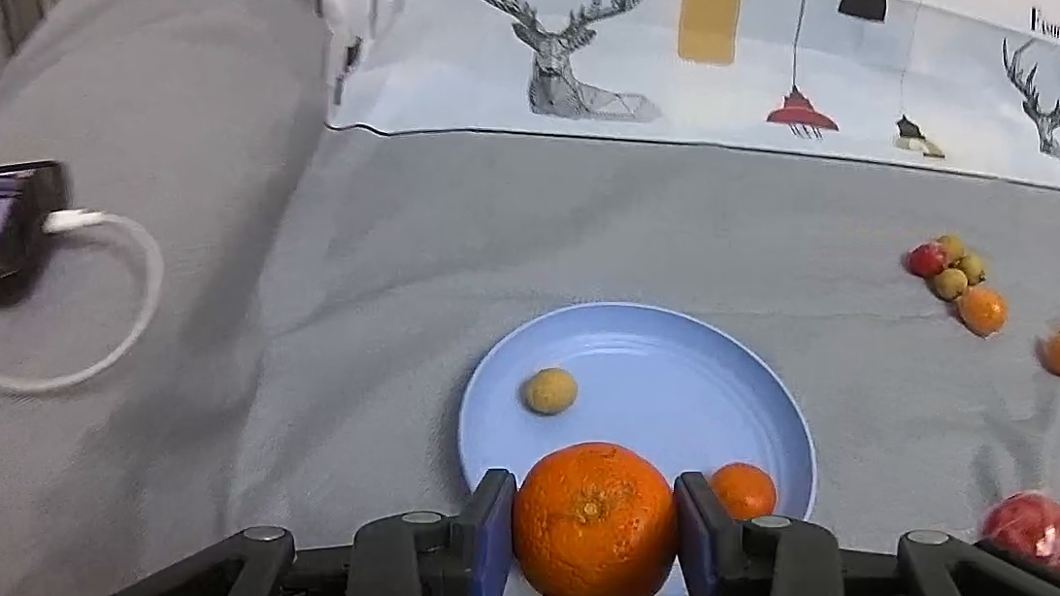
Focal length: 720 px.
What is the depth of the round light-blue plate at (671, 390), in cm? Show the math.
True size ≈ 19.5 cm
Edges: (467, 386), (804, 420)
Size in the image = √((804 − 467)² + (420 − 386)²) = 339 px
Depth = focal length × true size ÷ size in the image = 720 × 19.5 ÷ 339 = 41.4 cm
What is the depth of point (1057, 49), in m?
0.716
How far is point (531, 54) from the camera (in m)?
0.663
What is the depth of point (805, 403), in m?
0.447
